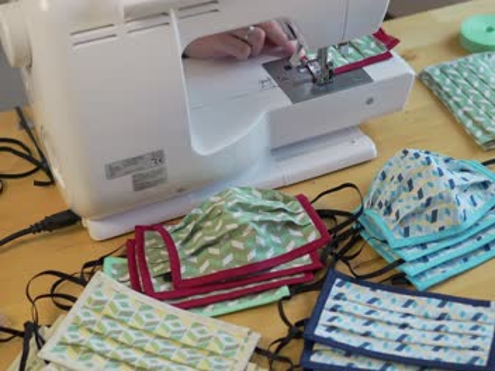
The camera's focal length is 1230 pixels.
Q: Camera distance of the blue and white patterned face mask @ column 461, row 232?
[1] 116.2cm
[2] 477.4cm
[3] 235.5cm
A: 1
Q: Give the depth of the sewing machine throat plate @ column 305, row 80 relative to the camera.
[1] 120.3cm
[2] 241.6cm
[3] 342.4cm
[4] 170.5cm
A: 1
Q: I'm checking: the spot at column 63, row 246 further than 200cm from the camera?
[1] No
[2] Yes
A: 1
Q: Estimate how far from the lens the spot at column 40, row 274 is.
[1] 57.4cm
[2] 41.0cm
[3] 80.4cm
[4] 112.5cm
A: 4
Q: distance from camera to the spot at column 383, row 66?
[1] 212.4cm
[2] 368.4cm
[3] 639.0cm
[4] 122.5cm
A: 4
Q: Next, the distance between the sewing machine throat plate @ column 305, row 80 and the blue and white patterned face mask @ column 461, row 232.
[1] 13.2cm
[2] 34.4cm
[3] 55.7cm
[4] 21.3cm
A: 4
